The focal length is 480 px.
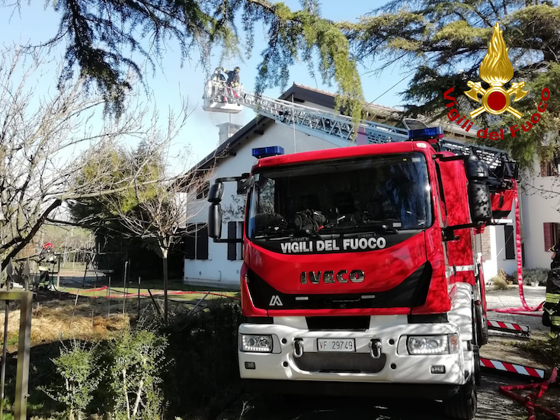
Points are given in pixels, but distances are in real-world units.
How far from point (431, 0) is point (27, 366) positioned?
8.84m

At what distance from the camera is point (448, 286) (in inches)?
167

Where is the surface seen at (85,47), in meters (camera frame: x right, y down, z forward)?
(-1.98, -1.66, 4.85)

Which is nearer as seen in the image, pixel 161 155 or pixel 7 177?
pixel 7 177

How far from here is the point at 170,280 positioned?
2212cm

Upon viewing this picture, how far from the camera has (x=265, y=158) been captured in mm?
5307

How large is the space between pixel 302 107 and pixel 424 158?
1137 cm

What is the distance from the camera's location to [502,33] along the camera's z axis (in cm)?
791

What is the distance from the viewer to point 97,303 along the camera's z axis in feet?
37.6

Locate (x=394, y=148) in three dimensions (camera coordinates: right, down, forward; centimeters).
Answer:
(113, -61, 472)

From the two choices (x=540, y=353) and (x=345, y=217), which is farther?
(x=540, y=353)

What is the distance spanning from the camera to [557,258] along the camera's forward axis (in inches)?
331

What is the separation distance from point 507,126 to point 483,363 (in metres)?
3.49

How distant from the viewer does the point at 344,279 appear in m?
4.29

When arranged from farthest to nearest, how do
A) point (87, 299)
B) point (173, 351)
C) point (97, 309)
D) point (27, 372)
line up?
point (87, 299)
point (97, 309)
point (173, 351)
point (27, 372)

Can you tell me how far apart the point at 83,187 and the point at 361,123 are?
3.86 m

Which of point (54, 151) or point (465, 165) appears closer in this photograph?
point (465, 165)

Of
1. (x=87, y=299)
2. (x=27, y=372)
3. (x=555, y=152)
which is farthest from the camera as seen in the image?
(x=87, y=299)

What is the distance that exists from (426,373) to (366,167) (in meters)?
1.99

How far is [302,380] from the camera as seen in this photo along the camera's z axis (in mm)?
4264

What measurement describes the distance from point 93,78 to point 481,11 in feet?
24.0

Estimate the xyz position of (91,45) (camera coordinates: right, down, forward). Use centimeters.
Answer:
(-192, -168, 485)

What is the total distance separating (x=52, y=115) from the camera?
601 centimetres
